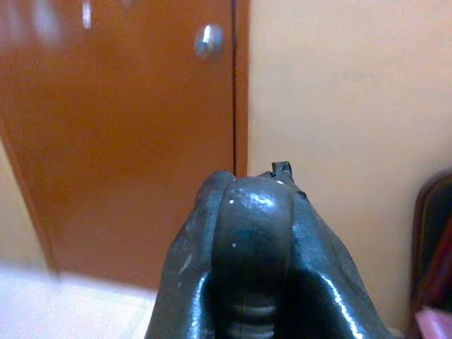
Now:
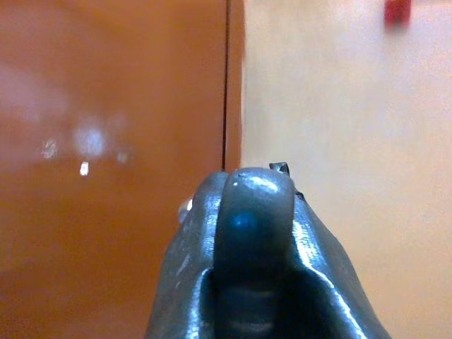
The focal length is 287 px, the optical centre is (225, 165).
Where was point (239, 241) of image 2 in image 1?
on the gripper
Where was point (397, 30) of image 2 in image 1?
out of view
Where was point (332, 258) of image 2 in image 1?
on the gripper
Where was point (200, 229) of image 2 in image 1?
on the gripper
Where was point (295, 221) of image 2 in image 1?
on the gripper
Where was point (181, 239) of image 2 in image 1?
on the gripper
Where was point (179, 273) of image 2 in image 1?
on the gripper
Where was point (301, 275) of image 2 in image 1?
on the gripper
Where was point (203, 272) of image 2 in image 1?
on the gripper
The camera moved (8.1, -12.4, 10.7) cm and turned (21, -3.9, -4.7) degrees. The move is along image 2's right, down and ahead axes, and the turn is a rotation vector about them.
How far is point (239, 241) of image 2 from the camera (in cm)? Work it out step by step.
Same point in image 1: it moves with the camera, so can't triangulate
Depth ≈ 5.7 cm
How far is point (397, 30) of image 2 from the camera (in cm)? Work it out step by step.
Same point in image 1: out of view, so can't triangulate
Depth ≈ 54.0 cm
